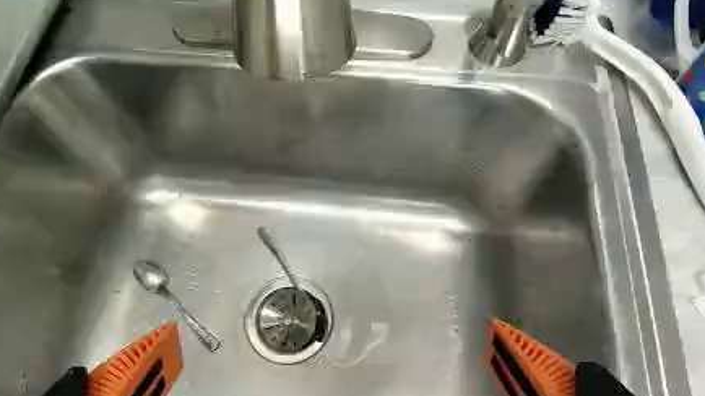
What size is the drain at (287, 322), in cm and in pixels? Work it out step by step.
Actual span ~ 10.9 cm
Endpoints: (258, 352), (319, 291)
Apparent span = sqrt((319 - 258)**2 + (352 - 291)**2) = 86 px
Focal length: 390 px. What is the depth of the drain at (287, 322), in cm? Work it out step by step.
Distance = focal length * actual span / apparent span = 390 * 10.9 / 86 = 49.4 cm
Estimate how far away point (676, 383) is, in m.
0.263
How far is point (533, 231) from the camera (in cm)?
40.8
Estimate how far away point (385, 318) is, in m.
0.501
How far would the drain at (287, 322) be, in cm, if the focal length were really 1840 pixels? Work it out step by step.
Distance = focal length * actual span / apparent span = 1840 * 10.9 / 86 = 233.2 cm
